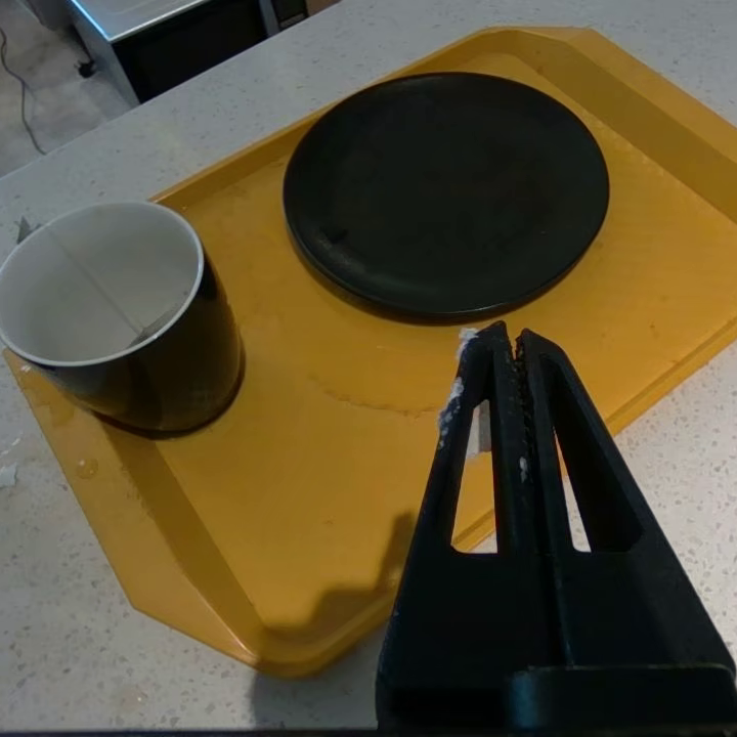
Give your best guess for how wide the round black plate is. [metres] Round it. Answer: 0.21 m.
